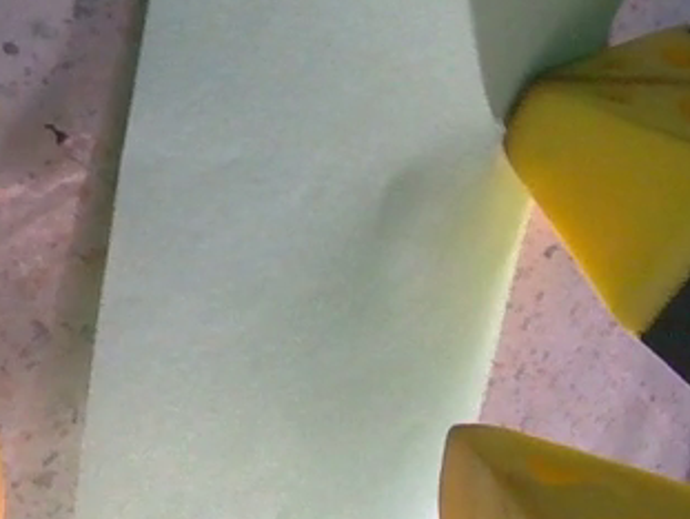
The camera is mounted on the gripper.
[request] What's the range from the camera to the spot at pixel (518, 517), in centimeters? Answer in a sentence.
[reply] The range from the camera to the spot at pixel (518, 517) is 7.8 cm.
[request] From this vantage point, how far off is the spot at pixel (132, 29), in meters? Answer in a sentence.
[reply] The spot at pixel (132, 29) has a depth from the camera of 0.092 m.
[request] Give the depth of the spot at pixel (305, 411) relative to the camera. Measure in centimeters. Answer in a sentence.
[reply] The depth of the spot at pixel (305, 411) is 15.5 cm.
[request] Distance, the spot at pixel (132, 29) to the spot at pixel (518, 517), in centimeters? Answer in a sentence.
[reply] The segment joining the spot at pixel (132, 29) and the spot at pixel (518, 517) has a length of 6.1 cm.
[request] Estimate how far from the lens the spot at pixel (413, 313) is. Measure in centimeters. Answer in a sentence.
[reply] Measured from the camera, the spot at pixel (413, 313) is 16.4 cm away.
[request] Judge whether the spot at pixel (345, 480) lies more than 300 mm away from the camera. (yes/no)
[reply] No
